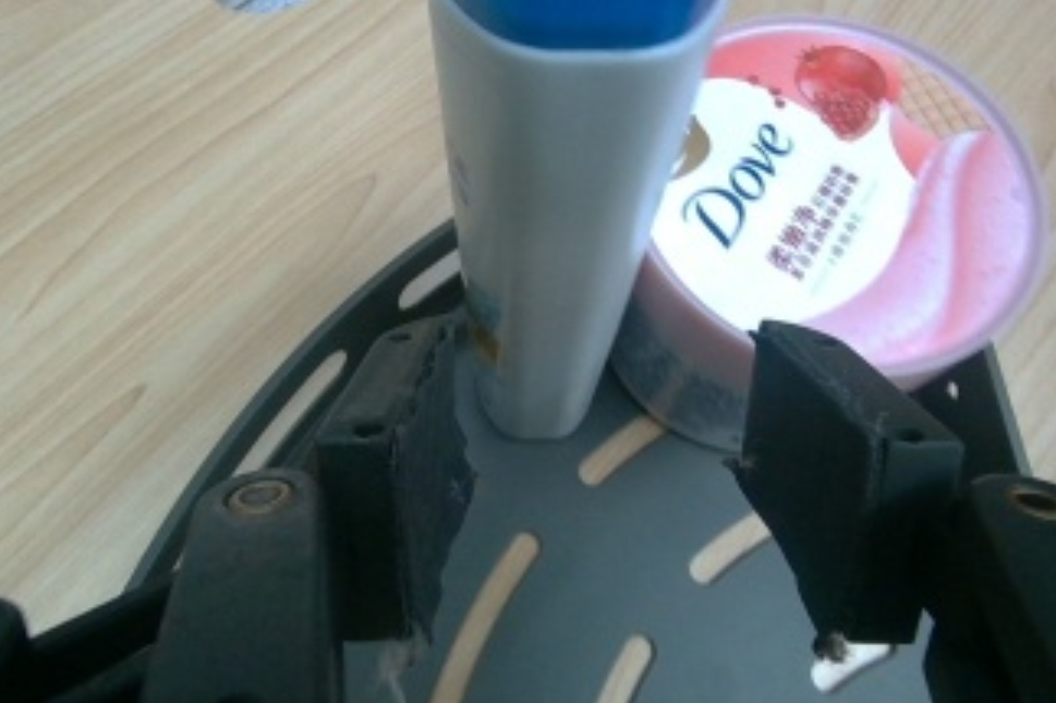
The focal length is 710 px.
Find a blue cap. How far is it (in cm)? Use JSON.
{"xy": [583, 4], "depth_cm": 6.7}
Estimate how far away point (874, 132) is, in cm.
16.4
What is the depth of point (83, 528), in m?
0.195
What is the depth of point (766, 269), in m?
0.150
